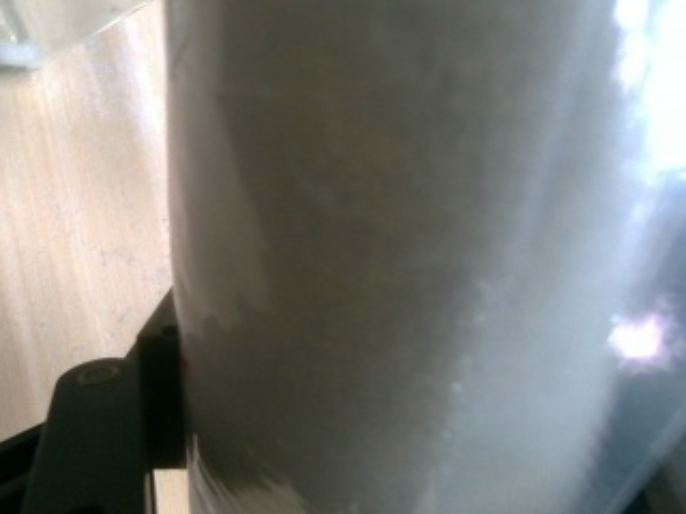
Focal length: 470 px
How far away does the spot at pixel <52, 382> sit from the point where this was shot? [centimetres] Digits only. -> 15.6
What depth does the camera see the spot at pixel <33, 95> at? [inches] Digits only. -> 6.8
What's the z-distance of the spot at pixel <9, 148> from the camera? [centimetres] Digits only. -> 16.0
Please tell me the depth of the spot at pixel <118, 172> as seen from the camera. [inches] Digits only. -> 8.2
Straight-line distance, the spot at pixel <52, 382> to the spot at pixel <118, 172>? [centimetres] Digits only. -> 9.9
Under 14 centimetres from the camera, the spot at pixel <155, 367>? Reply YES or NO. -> YES
